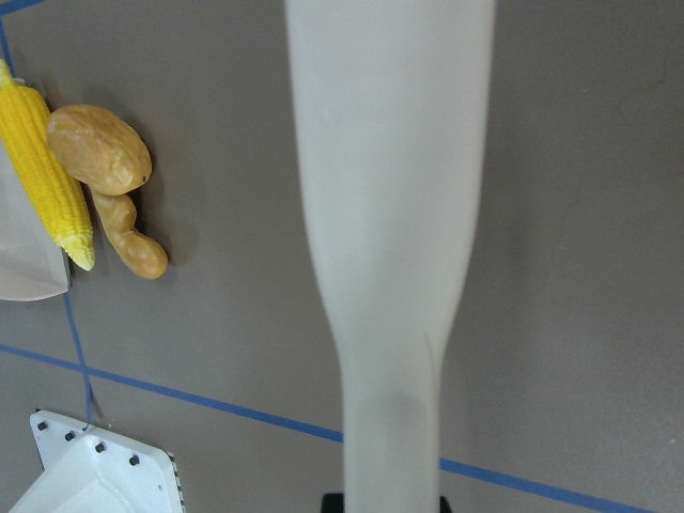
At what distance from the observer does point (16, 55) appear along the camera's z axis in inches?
19.47

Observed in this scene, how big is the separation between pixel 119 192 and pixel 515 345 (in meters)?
0.340

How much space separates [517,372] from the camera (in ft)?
1.093

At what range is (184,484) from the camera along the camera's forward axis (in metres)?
0.557

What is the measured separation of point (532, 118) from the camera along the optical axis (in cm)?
28.6

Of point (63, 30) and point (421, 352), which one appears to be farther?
point (63, 30)

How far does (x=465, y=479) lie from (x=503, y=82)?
0.285 metres

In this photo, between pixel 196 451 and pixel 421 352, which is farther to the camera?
pixel 196 451

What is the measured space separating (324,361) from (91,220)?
292 mm

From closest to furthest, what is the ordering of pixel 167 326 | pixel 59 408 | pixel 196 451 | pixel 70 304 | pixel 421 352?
pixel 421 352 → pixel 167 326 → pixel 196 451 → pixel 70 304 → pixel 59 408

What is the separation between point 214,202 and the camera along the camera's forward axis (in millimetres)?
422

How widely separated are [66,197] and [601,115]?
45.3cm

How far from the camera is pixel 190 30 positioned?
0.384 metres

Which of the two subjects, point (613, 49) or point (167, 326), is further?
point (167, 326)

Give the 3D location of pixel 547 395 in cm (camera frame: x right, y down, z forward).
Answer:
(13.5, 9.4, 32.7)

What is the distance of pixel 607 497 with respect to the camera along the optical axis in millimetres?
327

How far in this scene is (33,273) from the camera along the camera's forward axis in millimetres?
589

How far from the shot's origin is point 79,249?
486 mm

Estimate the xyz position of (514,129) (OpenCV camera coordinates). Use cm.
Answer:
(10.1, -7.4, 29.2)

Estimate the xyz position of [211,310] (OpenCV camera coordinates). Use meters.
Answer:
(-0.123, 0.052, 0.459)

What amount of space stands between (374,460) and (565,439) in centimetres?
22.4

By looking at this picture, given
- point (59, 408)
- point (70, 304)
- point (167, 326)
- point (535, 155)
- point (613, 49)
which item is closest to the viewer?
point (613, 49)

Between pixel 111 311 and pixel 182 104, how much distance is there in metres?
0.254
